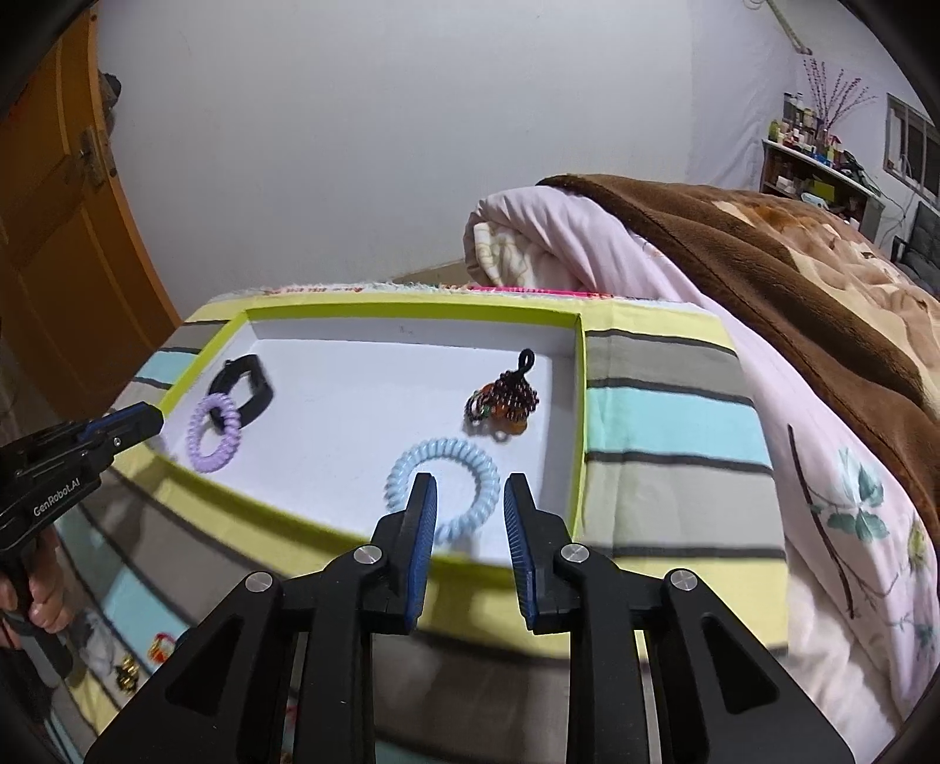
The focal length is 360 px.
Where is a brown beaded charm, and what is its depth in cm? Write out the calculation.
Position in the image: (507, 399)
Edges: (495, 380), (527, 417)
Size in pixels = sqrt((527 - 495)^2 + (417 - 380)^2) = 49 px
Actual size: about 2.5 cm
Depth = focal length * actual size / size in pixels = 360 * 2.5 / 49 = 18.4 cm
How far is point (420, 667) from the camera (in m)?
0.114
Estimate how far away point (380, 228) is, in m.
1.097
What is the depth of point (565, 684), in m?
0.103
